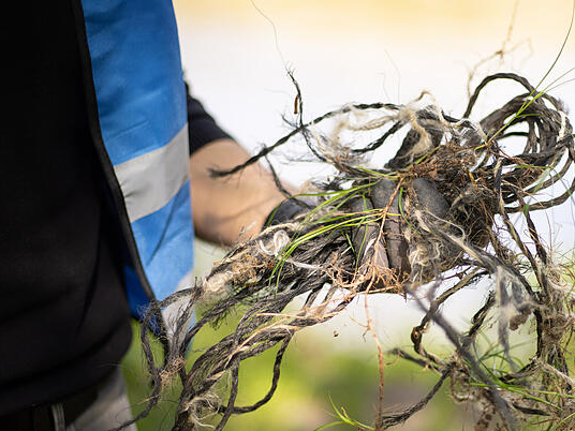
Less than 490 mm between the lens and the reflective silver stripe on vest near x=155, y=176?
no

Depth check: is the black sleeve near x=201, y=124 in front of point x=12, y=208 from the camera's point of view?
no

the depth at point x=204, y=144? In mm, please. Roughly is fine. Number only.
830

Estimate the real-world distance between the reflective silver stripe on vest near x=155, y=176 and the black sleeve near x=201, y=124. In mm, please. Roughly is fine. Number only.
113

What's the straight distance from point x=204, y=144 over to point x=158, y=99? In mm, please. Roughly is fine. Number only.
97

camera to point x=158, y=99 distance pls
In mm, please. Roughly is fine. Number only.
738

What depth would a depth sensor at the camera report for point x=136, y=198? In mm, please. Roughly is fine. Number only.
738

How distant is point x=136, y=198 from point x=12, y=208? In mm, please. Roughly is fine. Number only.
100

